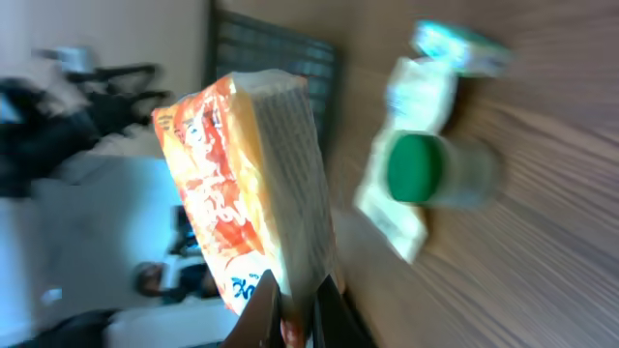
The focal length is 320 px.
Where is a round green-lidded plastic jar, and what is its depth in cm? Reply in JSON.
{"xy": [441, 170], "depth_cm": 25.8}
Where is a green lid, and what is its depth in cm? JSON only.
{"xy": [416, 156], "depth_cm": 26.8}
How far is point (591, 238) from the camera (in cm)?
21.2
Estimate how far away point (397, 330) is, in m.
0.407
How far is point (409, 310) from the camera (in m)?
0.385
